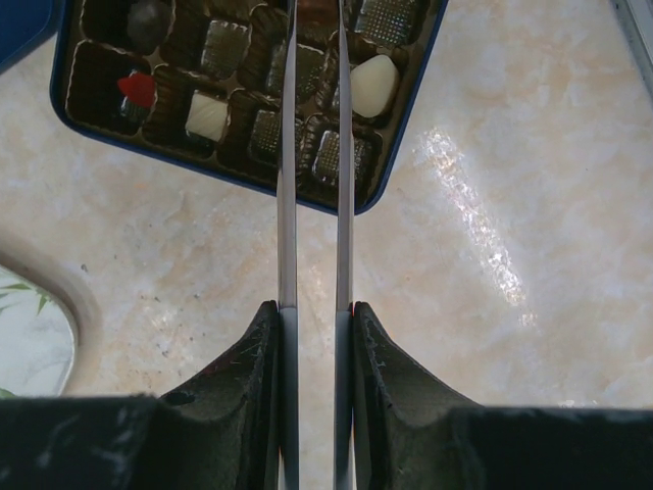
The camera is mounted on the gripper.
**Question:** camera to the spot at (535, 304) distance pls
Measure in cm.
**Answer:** 29.0 centimeters

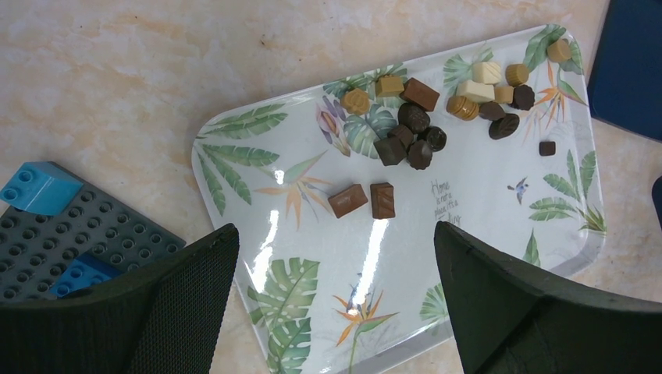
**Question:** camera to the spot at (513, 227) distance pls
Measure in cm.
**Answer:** 40.6 centimeters

